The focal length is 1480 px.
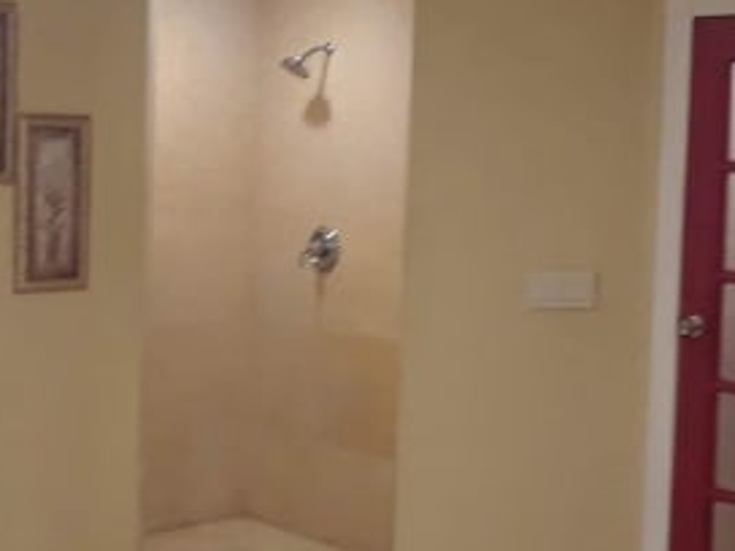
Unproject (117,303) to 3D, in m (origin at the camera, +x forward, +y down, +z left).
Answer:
(4.78, 0.09, 0.80)

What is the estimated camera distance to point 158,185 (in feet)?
18.7

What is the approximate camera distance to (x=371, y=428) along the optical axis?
5565 millimetres

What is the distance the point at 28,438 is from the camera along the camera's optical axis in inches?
183

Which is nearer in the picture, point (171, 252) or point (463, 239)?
point (463, 239)

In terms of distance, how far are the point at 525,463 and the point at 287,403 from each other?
4.89 feet

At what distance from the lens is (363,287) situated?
18.3ft

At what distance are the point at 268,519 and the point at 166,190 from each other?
1376 millimetres

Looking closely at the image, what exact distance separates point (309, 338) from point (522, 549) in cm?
146

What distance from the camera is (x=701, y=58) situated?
4373 mm

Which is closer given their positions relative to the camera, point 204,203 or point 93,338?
point 93,338

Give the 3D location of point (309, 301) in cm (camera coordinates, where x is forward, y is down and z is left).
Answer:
(578, 10, 23)

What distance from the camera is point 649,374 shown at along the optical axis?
452 centimetres

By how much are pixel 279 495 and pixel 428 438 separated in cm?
138

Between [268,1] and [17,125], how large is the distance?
5.32 feet

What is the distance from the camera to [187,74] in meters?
5.72

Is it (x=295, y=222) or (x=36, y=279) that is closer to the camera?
(x=36, y=279)

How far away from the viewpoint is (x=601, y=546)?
15.2 ft

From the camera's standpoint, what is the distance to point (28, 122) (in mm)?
4538

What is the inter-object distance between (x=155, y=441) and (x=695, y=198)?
2.41 meters

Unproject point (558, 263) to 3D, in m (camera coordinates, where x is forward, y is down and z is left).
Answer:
(4.58, -0.04, -0.59)
